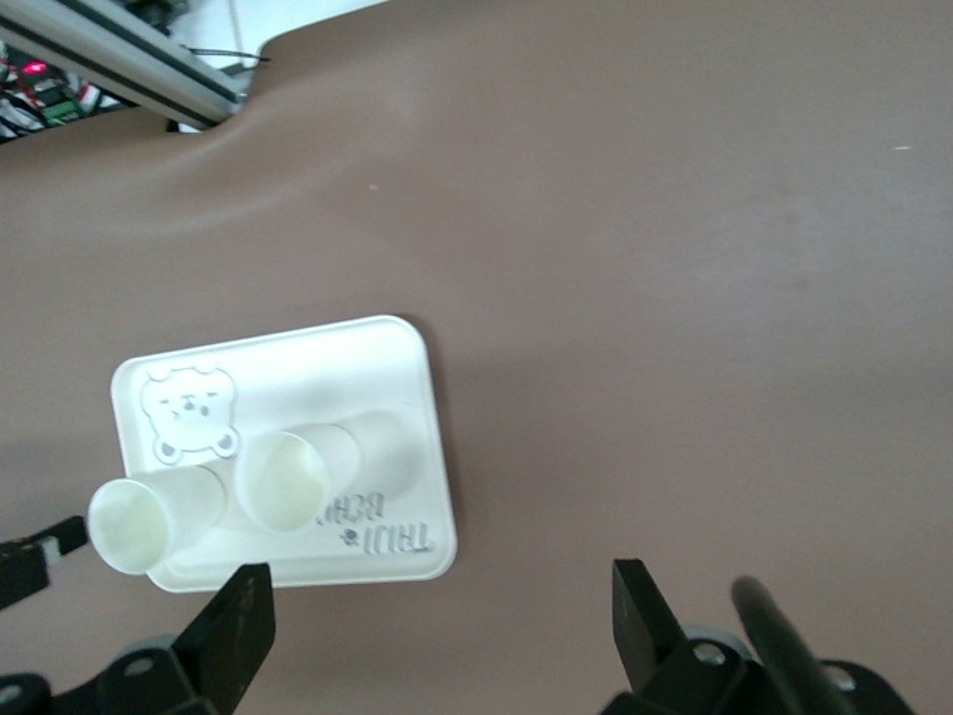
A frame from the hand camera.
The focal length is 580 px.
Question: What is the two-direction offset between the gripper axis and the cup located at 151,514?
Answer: Left: 24.9 cm, down: 9.7 cm

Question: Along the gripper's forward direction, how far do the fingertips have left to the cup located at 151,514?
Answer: Approx. 28.6 cm

